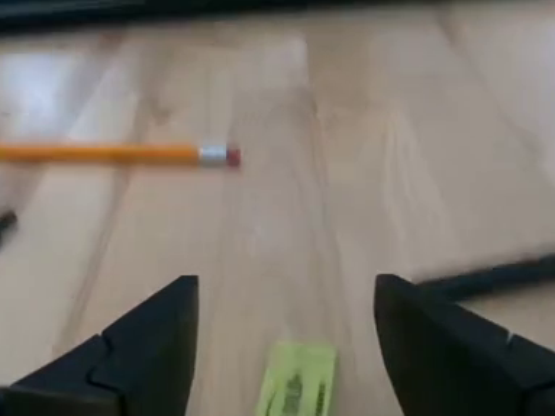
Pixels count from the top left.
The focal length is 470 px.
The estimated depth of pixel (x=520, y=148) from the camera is 22.7 centimeters.
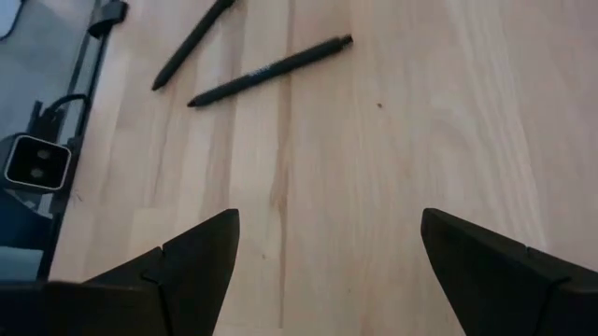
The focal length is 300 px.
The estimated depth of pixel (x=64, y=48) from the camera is 37.9 centimeters.
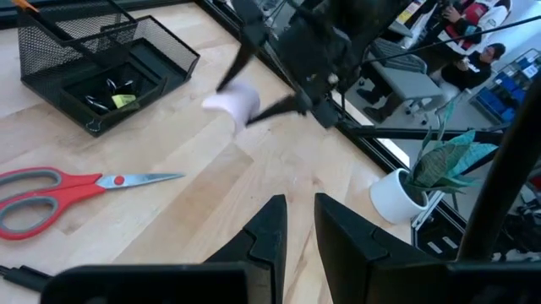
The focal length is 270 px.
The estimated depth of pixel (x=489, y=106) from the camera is 454.6 centimeters.
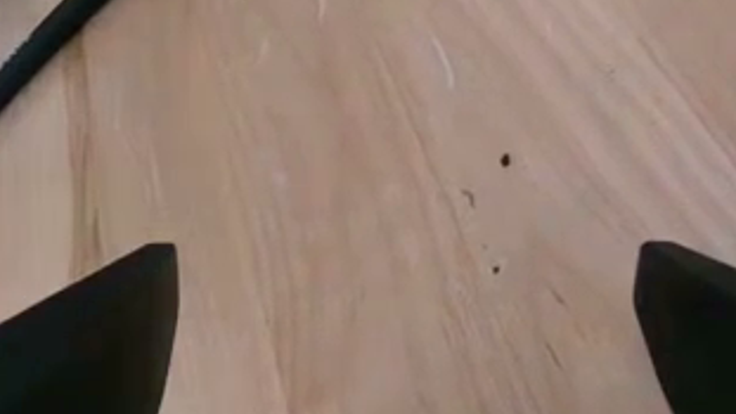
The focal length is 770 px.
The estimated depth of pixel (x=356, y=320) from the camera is 15.4 centimeters.
